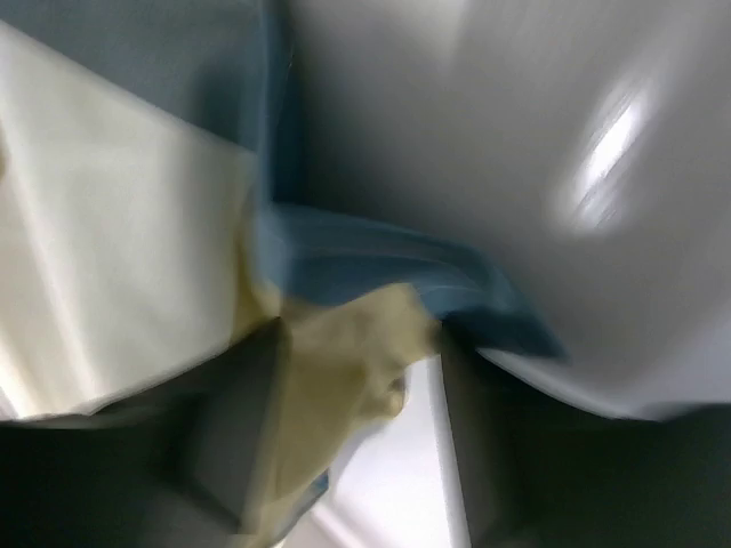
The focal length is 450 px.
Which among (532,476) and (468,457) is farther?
(468,457)

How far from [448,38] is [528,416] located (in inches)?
3.11

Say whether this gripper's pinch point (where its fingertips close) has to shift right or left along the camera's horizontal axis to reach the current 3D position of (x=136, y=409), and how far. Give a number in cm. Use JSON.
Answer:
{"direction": "left", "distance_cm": 3.4}

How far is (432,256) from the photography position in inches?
5.40

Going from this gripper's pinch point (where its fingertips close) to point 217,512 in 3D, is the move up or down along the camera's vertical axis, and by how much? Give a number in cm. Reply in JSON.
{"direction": "down", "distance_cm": 2.9}

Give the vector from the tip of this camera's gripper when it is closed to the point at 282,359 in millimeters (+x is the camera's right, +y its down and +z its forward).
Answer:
(-25, 8, 0)

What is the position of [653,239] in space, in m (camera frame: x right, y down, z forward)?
(0.057, -0.008, 0.092)

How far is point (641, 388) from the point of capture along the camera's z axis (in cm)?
11.6

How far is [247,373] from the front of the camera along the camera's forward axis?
0.362 ft

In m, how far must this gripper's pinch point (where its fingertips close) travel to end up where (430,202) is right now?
0.05

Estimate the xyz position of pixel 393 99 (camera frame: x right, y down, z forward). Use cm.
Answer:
(0.5, -4.6, 11.7)

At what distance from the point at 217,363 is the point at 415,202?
7.1cm

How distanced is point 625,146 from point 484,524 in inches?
3.04

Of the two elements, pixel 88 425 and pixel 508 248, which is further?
pixel 508 248

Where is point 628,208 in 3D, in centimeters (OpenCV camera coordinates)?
(5.2, -1.4, 9.2)

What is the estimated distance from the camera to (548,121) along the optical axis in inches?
3.66

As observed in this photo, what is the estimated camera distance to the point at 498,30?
8.9cm

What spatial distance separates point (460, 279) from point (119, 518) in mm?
100

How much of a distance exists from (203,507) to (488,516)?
53mm

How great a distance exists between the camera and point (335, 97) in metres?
0.13

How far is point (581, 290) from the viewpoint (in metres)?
0.11

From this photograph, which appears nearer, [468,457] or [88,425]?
[88,425]

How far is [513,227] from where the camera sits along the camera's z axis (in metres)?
0.12

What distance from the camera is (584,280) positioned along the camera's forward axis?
109 mm

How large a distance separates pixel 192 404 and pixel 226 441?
0.069 feet
